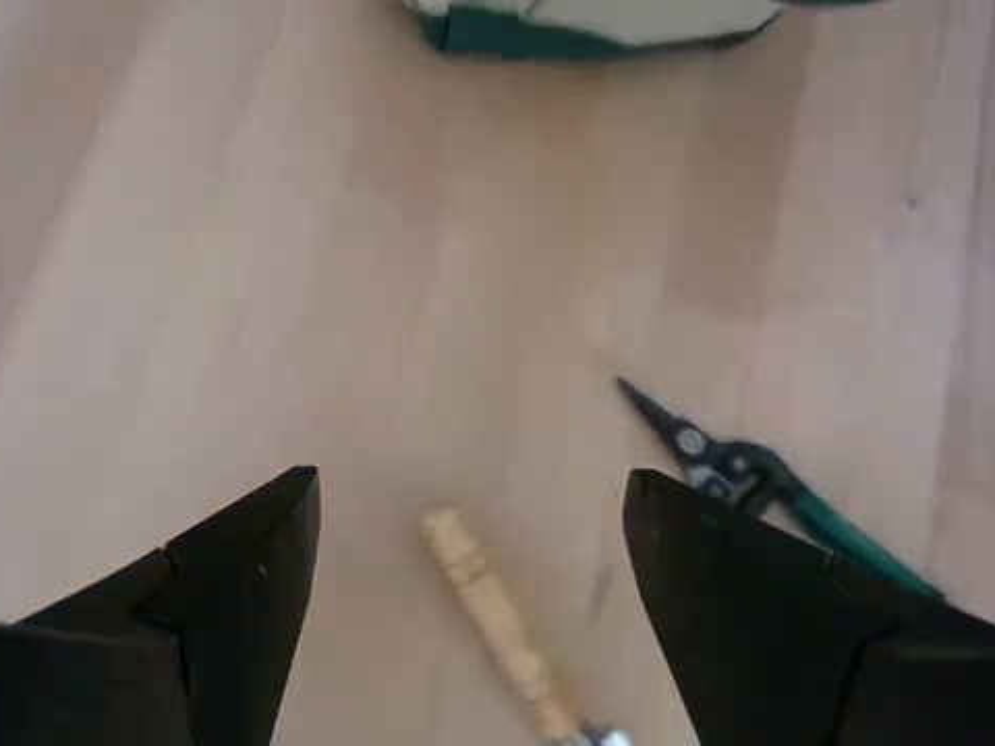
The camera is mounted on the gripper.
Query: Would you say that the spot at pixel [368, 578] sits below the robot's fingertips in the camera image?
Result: yes
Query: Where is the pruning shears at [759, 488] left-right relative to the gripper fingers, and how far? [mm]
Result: 137 mm to the right
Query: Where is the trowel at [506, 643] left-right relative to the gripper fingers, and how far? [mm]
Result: 28 mm to the right
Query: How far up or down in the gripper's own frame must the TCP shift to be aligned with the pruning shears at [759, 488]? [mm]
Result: 84 mm down
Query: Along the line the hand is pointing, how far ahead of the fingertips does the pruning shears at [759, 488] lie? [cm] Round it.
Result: 15 cm
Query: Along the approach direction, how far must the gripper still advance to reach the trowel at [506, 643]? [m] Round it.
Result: 0.11 m
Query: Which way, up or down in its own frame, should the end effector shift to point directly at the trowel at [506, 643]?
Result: down
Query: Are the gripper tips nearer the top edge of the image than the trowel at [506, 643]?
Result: yes
